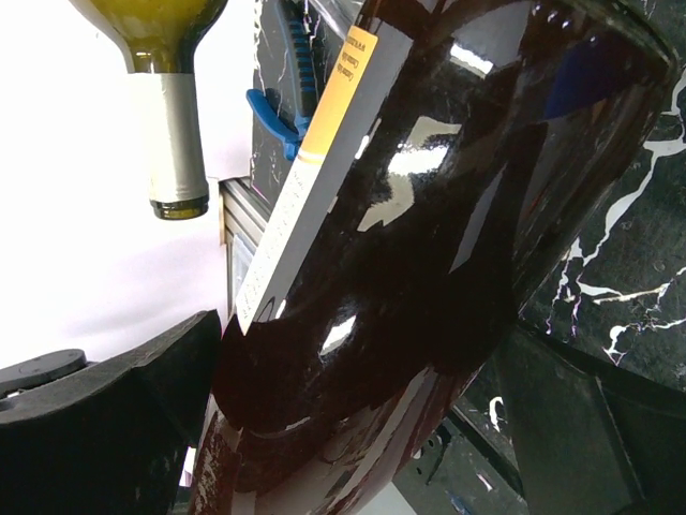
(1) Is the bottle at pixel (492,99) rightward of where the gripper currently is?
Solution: yes
